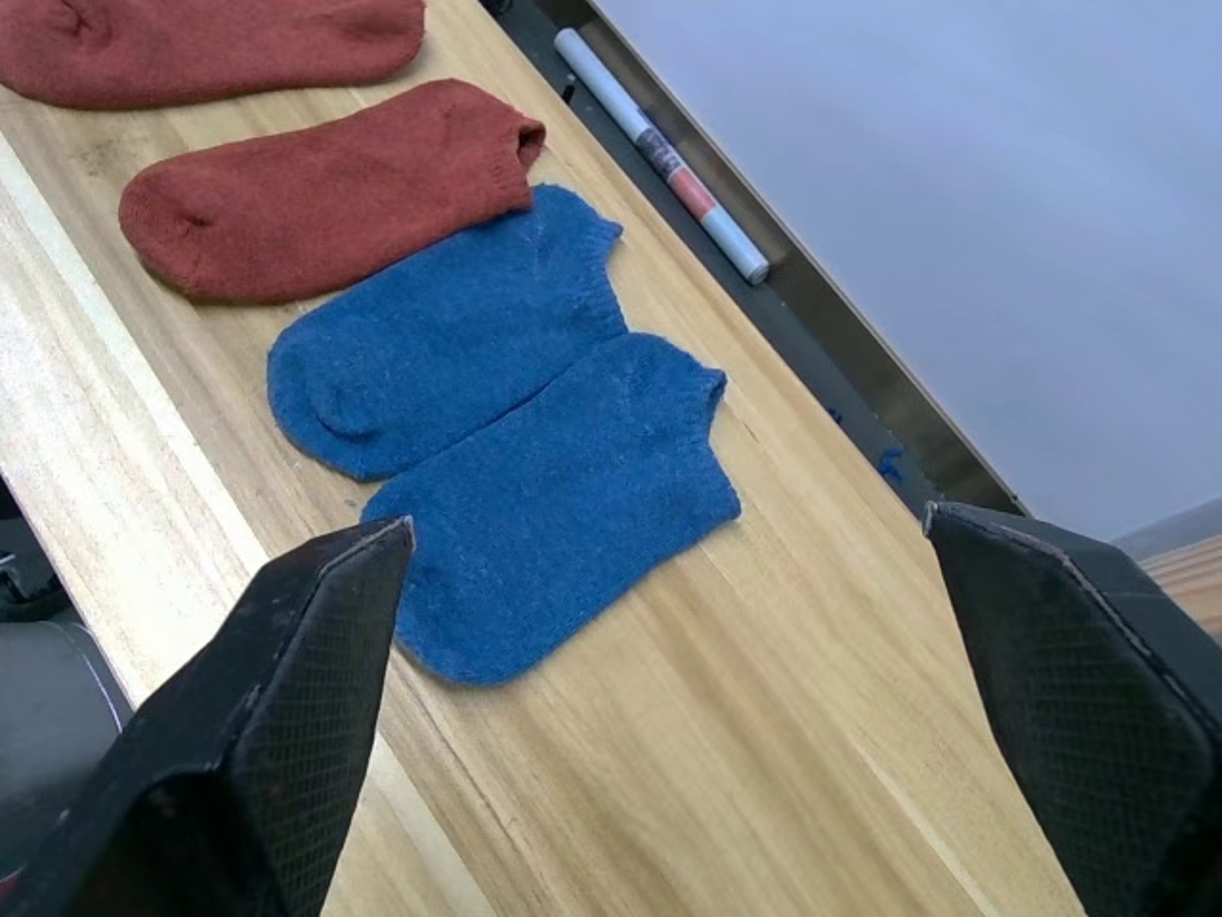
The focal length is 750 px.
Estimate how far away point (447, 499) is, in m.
0.289
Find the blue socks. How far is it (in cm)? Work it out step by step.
Position in the image: (514, 421)
Edges: (419, 255), (613, 600)
Size in pixels = sqrt((613 - 419)^2 + (600 - 255)^2) = 396 px
Physical size ≈ 17.6 cm
Depth = focal length * physical size / size in pixels = 750 * 17.6 / 396 = 33.3 cm
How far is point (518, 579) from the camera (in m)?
0.285
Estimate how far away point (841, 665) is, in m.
0.321
